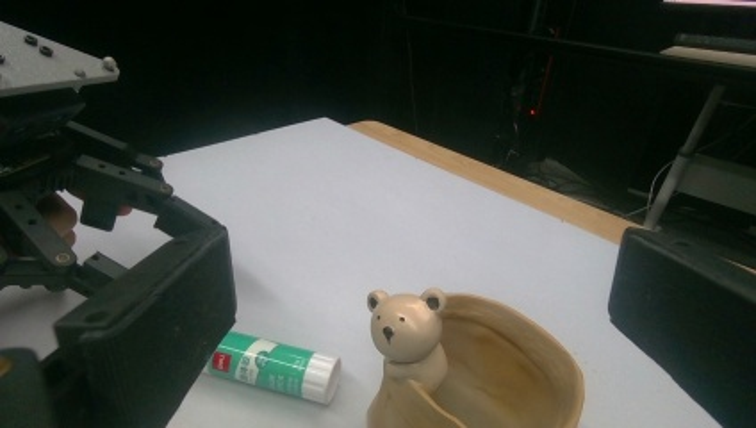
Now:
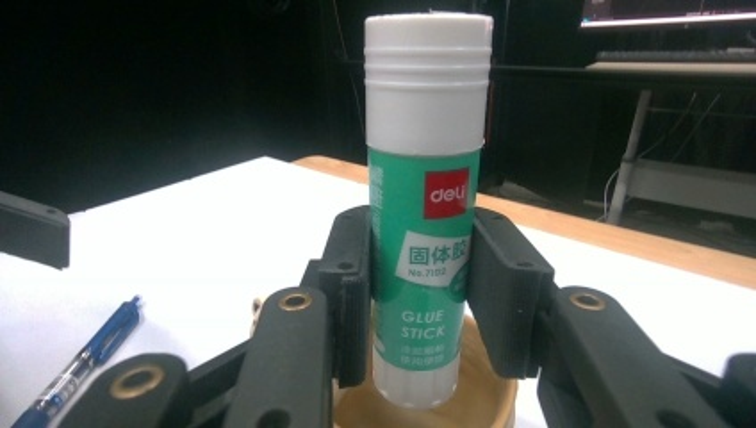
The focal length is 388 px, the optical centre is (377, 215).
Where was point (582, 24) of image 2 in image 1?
[664, 0]
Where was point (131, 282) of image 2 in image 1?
hidden
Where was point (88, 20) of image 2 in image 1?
out of view
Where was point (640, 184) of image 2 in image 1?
[693, 180]
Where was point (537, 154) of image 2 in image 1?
[587, 135]
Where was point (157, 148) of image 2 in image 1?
[214, 91]
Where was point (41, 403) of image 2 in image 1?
hidden
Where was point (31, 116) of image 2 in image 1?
[106, 50]
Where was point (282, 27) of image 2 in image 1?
out of view
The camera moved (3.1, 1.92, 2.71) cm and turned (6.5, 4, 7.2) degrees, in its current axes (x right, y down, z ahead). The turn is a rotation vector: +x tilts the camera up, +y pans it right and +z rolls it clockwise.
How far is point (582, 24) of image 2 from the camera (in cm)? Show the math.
Match in image 1: (664, 0)
Lens distortion: small
With the camera's turn undone = (664, 0) rotated by (-6.5, -4, -7.2) degrees = (587, 33)
Parallax in y = 33 - 24 = 9 px, too small to triangulate
Depth ≈ 134.1 cm
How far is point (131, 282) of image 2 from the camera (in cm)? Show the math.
Match in image 1: hidden, so can't triangulate
Depth ≈ 30.5 cm
